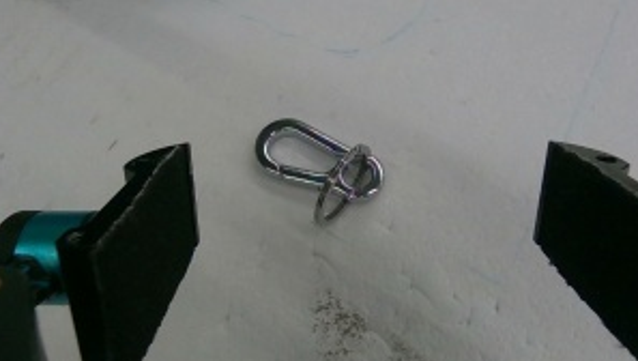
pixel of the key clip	x=319, y=162
